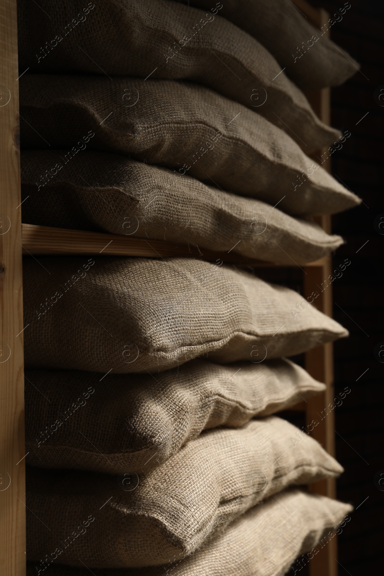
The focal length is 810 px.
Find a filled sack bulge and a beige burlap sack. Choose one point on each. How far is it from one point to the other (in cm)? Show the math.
Filled sack bulge: at (159, 315), depth ≈ 124.6 cm
Beige burlap sack: at (175, 136), depth ≈ 136.5 cm
Gap across the image ≈ 29.9 cm
Depth gap = 136.5 - 124.6 = 11.9 cm
Distance = √(gap across the image² + depth gap²) = √(29.9² + 11.9²) = 32.2 cm
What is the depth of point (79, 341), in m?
1.240
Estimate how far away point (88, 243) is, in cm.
125.2
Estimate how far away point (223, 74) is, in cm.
153.1
